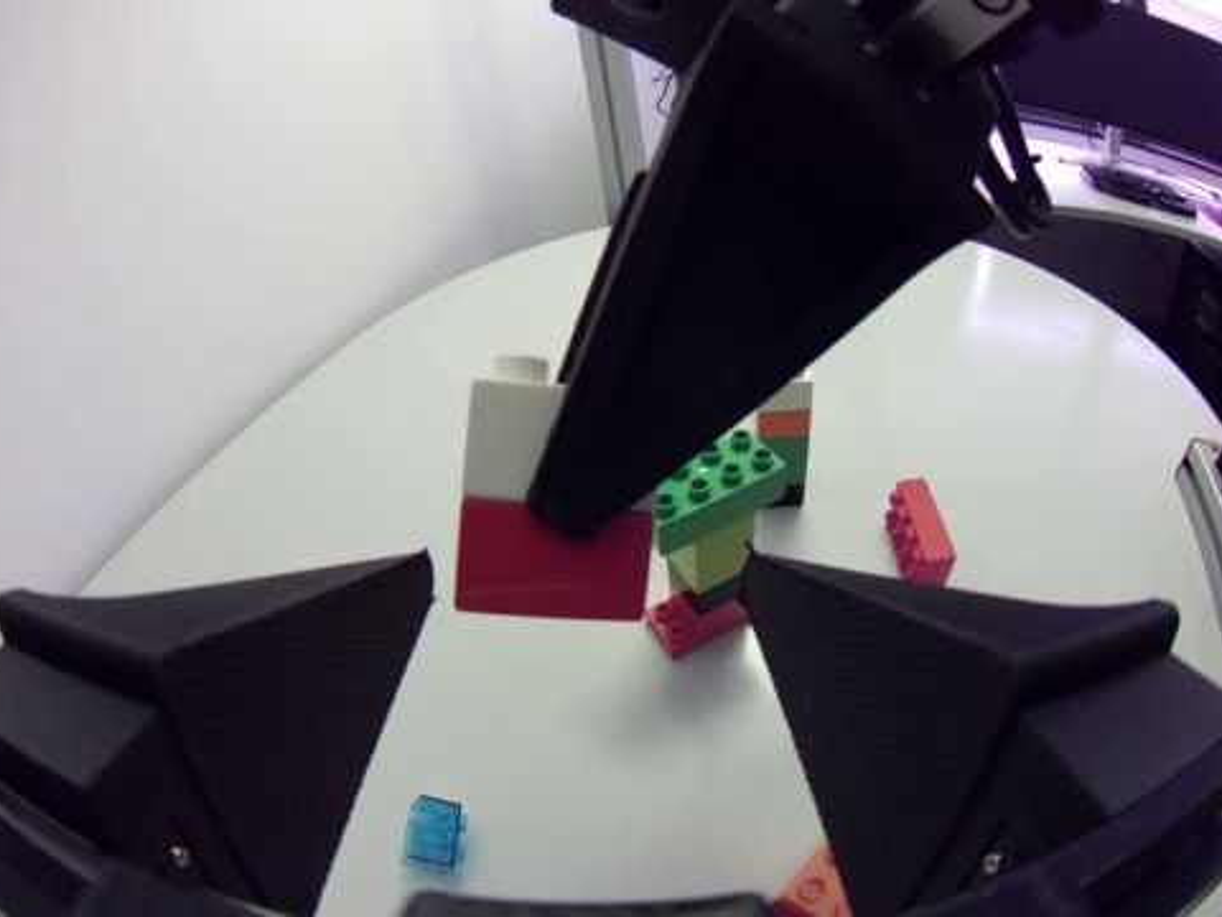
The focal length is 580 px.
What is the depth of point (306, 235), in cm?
61.5
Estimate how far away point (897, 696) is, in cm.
6.0
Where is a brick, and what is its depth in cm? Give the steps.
Position in the image: (546, 574)
Edges: (459, 553), (647, 567)
Size in pixels = √((647 - 459)² + (567 - 553)²) = 189 px
Actual size ≈ 3.1 cm
Depth = focal length · actual size / size in pixels = 580 · 3.1 / 189 = 9.5 cm
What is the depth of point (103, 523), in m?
0.41
